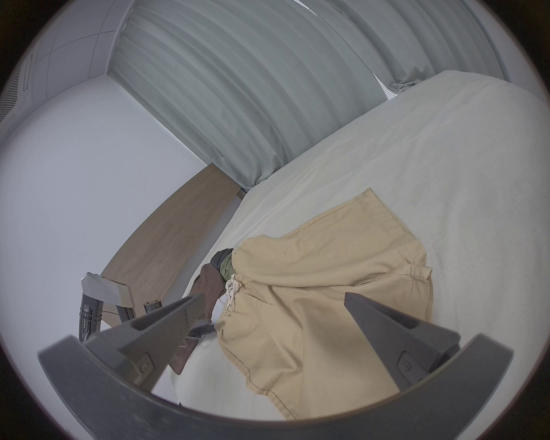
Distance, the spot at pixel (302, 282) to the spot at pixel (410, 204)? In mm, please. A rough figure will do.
234
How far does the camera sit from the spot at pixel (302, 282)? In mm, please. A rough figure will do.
228
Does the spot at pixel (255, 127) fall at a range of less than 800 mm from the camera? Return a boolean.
False
